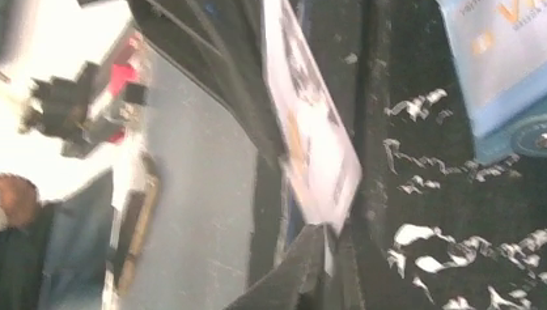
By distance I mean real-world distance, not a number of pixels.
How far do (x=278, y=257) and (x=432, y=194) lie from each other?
160mm

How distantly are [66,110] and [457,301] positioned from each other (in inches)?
36.94

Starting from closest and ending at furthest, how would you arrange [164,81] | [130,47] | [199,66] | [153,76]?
[199,66] < [164,81] < [153,76] < [130,47]

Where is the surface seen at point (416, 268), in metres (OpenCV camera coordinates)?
(0.067, 0.053, 0.259)

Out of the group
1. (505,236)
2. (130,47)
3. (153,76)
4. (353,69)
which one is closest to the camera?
(505,236)

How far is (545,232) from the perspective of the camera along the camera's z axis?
0.654 feet

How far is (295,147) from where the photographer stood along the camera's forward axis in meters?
0.162

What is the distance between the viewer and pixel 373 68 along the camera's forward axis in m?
0.324

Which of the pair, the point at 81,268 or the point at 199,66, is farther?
the point at 81,268

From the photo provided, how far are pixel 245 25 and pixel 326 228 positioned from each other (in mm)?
62

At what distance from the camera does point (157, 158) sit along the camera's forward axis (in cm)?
70.0

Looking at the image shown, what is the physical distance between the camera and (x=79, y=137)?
1.060 metres

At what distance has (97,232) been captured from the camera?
1.123 meters

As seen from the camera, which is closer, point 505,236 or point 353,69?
point 505,236

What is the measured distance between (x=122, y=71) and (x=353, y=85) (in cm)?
65.0

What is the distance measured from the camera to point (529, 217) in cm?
20.7

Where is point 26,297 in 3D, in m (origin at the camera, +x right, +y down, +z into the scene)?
(-0.465, 0.272, 1.133)

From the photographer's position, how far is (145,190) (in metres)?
0.678

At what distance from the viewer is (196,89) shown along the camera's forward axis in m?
0.609

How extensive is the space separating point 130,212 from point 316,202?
0.606 m

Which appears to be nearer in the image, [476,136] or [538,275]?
[538,275]

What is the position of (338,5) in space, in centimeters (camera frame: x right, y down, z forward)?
(4.3, -9.8, 37.2)

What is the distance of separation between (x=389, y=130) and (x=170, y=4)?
0.150 meters
